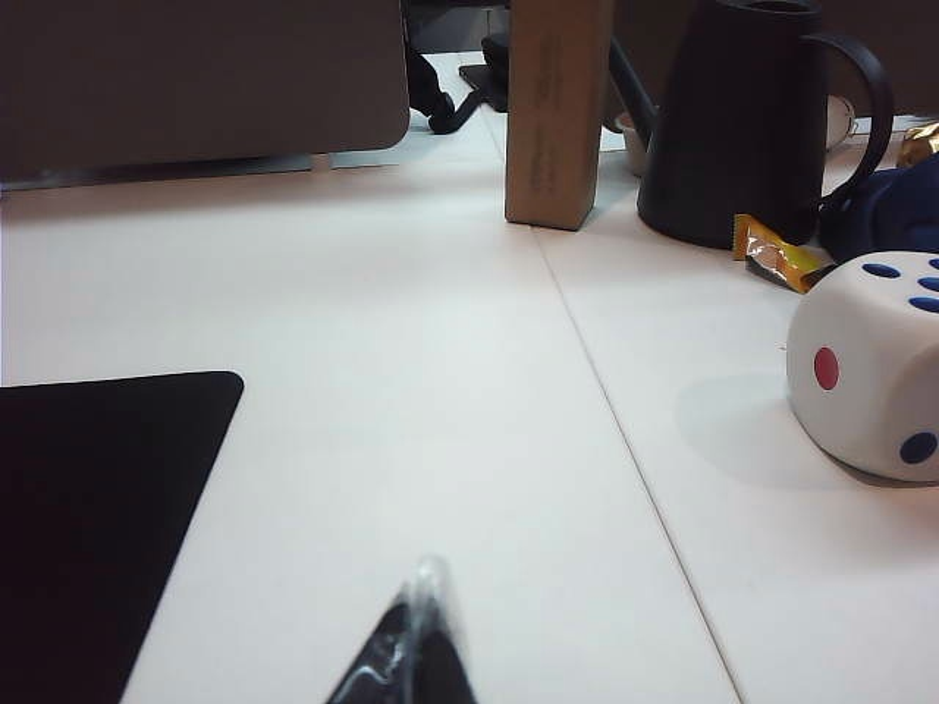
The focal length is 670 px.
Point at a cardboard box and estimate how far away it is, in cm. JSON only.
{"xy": [559, 40], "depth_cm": 49.6}
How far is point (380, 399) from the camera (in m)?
0.371
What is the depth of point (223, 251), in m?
0.552
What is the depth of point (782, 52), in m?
0.449
